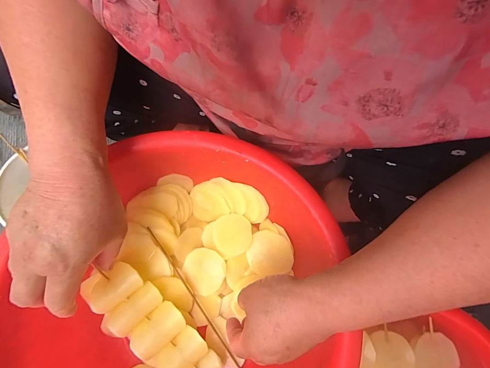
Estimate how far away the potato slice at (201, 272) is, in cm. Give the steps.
Opposite edges: (204, 247), (204, 296)
Physical size ≈ 6.7 cm
Apparent size = 296 - 247 = 49 px
Focal length ≈ 260 px
Depth = focal length * physical size / apparent size = 260 * 6.7 / 49 = 35.6 cm
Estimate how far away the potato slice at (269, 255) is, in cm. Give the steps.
Opposite edges: (246, 253), (293, 253)
Physical size ≈ 6.5 cm
Apparent size = 293 - 246 = 47 px
Depth = focal length * physical size / apparent size = 260 * 6.5 / 47 = 36.0 cm
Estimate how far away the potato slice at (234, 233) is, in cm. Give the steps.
Opposite edges: (232, 213), (231, 258)
Physical size ≈ 6.2 cm
Apparent size = sqrt((232 - 231)^2 + (258 - 213)^2) = 45 px
Depth = focal length * physical size / apparent size = 260 * 6.2 / 45 = 35.8 cm
